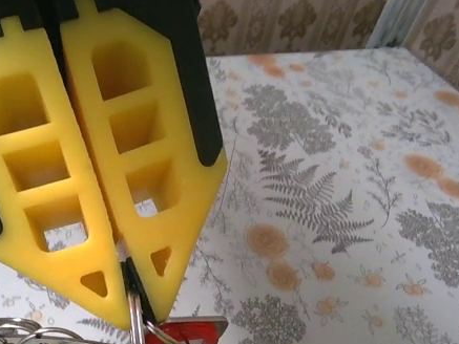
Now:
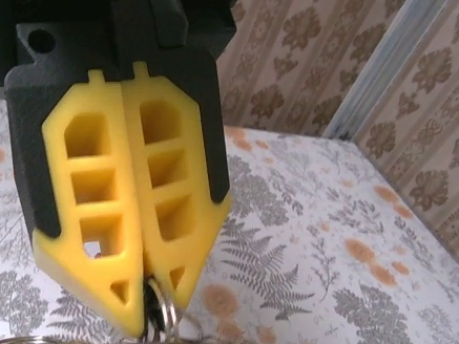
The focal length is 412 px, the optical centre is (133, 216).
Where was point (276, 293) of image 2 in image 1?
[330, 224]
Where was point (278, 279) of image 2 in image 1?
[331, 209]
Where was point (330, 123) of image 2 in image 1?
[374, 30]
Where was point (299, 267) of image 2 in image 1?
[354, 194]
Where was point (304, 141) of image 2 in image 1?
[345, 55]
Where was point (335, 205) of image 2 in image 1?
[389, 120]
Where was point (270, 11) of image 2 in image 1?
out of view
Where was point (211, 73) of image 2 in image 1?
moved
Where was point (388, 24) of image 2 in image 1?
out of view
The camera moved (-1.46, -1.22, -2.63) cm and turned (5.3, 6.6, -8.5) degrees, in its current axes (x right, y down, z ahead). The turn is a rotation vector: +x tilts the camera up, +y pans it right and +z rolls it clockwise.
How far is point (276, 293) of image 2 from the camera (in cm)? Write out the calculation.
Match in image 1: (330, 224)
Lens distortion: small
Without the rotation = (330, 224) rotated by (-5.3, -6.6, 8.5) degrees = (270, 286)
Shift in y = 286 - 293 = -7 px, too small to triangulate
Depth ~ 45.2 cm
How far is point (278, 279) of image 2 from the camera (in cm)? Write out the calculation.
Match in image 1: (331, 209)
Lens distortion: small
Without the rotation = (331, 209) rotated by (-5.3, -6.6, 8.5) degrees = (273, 271)
Shift in y = 271 - 279 = -8 px, too small to triangulate
Depth ~ 46.7 cm
